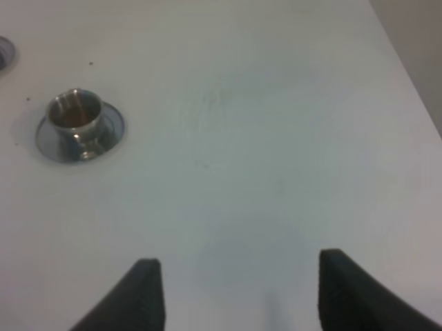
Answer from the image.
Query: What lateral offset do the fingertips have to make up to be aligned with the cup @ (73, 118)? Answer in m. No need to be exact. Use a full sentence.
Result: The side offset from the fingertips to the cup @ (73, 118) works out to 0.16 meters left.
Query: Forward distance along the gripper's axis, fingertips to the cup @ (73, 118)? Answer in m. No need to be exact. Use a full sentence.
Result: Projected onto the approach axis, the distance from the fingertips to the cup @ (73, 118) comes to 0.33 meters.
